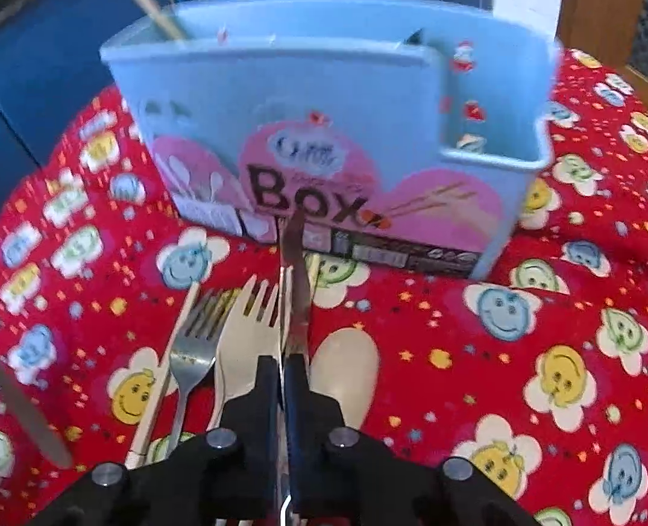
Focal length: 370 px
How far does the camera sit from the surface at 202,373 (millimetres)?
Answer: 144 mm
Which is nearer in depth, the surface at 269,218 or the surface at 527,367?
Answer: The surface at 527,367
Give me the depth of the surface at 270,151. In millimetres, please.
Answer: 141 mm
Distance from the surface at 192,100 to the surface at 270,151 (millimetres)?
Answer: 38 mm
Which is more close to camera, the surface at 131,176 or the surface at 174,55?
Answer: The surface at 174,55
Range to the surface at 192,100 (millimetres)?
Answer: 131 mm
Measure the surface at 174,55 to the surface at 269,218, straight line. In millimetres, please.
Answer: 89 mm
Please compute the straight-line distance between the surface at 131,176 and the surface at 202,373. In millimetres, please.
Answer: 180 mm
